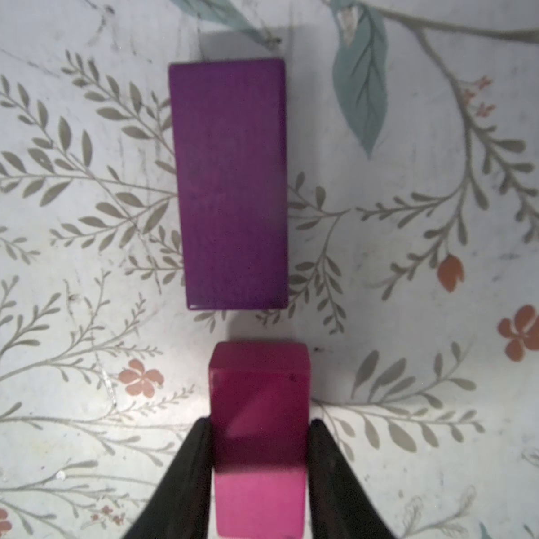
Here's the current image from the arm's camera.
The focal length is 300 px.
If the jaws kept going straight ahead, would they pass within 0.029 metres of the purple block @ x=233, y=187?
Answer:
no
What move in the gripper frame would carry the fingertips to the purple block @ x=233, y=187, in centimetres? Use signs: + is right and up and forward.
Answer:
-0.8, 7.0, 1.6
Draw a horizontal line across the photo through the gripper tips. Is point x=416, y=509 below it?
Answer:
yes
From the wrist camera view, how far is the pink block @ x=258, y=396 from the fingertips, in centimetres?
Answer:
1.9
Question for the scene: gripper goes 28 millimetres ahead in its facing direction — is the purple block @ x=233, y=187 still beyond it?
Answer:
no
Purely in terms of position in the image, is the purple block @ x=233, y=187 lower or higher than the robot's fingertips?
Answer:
higher
